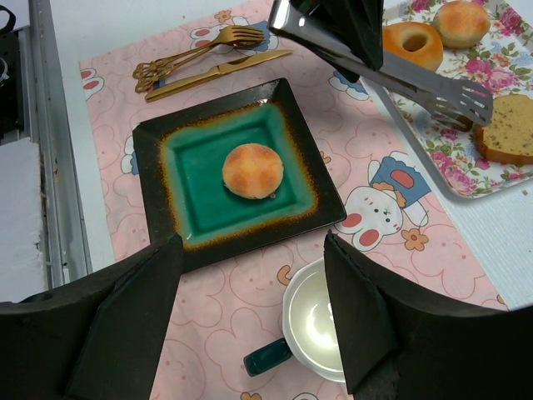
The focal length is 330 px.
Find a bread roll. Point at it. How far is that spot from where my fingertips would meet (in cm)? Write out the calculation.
Where the fingertips would meet: pixel (252, 241), depth ≈ 14.9 cm
Bread roll: pixel (252, 170), depth ≈ 34.6 cm
Ahead = object depth - fingertip depth = 34.6 - 14.9 = 19.7 cm
Right of the fingertips ≈ -0.8 cm
Down from the fingertips ≈ -5.3 cm
Total distance = √(ahead² + right² + down²) = √(19.7² + (-0.8)² + (-5.3)²) = 20.4 cm
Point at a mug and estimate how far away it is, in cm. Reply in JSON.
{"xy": [310, 279], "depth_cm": 25.0}
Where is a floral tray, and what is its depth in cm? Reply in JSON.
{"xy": [498, 62], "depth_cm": 41.7}
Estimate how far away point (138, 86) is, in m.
0.467
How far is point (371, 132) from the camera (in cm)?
39.9
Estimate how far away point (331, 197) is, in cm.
34.8
